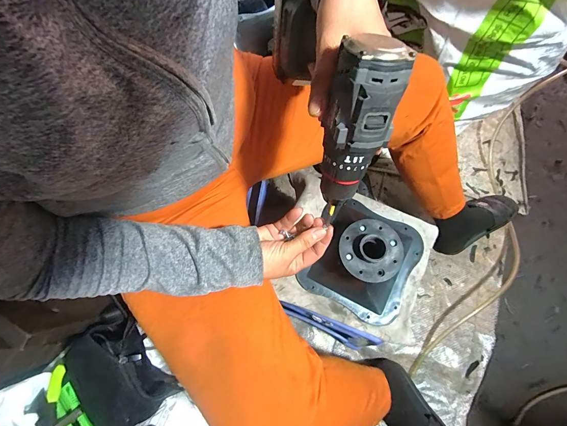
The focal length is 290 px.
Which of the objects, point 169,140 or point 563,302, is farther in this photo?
point 563,302

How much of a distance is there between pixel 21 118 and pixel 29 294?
0.716 feet

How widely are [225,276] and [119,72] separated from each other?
22.4cm

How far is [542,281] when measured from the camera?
0.794 m

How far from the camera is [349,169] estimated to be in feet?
0.894

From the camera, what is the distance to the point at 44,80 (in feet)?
0.464

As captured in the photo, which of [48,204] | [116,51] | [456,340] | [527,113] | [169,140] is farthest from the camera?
[527,113]

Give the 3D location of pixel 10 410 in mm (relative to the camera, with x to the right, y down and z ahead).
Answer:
(-411, 299, 437)

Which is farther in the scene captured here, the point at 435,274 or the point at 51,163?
the point at 435,274

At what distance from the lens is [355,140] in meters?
0.243

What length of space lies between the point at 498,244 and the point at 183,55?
2.916 feet

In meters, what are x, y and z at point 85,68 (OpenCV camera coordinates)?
(-0.114, -0.084, 0.171)

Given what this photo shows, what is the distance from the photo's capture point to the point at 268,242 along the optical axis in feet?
1.173

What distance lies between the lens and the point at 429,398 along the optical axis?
0.665 meters

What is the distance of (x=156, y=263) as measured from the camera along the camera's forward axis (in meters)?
0.317

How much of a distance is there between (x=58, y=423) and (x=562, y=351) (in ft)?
3.718

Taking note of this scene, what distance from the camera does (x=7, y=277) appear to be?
254mm

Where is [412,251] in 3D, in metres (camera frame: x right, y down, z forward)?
(0.226, 0.069, 0.505)

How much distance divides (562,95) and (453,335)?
0.904m

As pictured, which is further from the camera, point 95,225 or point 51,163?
point 95,225

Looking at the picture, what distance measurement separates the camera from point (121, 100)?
0.186 metres

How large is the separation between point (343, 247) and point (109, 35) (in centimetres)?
36.7

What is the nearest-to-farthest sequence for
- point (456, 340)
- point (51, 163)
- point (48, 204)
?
point (51, 163) → point (48, 204) → point (456, 340)
